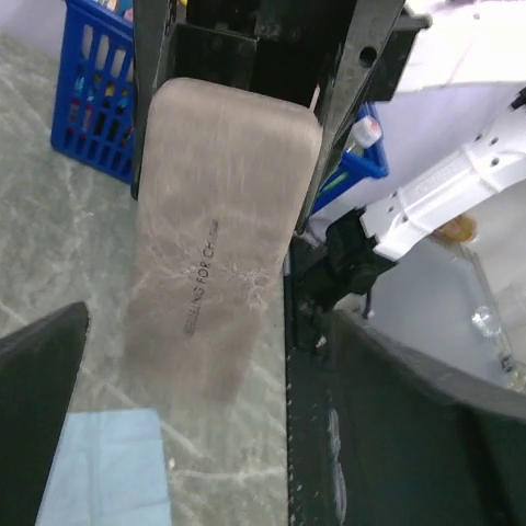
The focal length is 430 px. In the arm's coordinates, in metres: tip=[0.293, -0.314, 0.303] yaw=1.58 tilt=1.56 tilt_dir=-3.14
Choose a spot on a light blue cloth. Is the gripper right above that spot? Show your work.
Light blue cloth: at (109, 471)
Where the gripper would land: (59, 481)
Gap right in the image ≈ 0.039 m
Gap up in the image ≈ 0.013 m
Image right, in the arm's axes = (cos(yaw), sin(yaw)) = (cos(1.58), sin(1.58)) = (-0.009, 1.000)
Image up, in the arm's axes = (-sin(yaw), cos(yaw)) = (-1.000, -0.009)
Move = gap right × image right + gap up × image up = 0.039 × (-0.009, 1.000) + 0.013 × (-1.000, -0.009) = (-0.013, 0.039) m
Goal = tip + move = (0.293, -0.314) + (-0.013, 0.039) = (0.280, -0.275) m
Distance to move = √((-0.013)² + 0.039²) = 0.041 m
Lined up (within 0.02 m)? 0.041 ≥ 0.02, so no
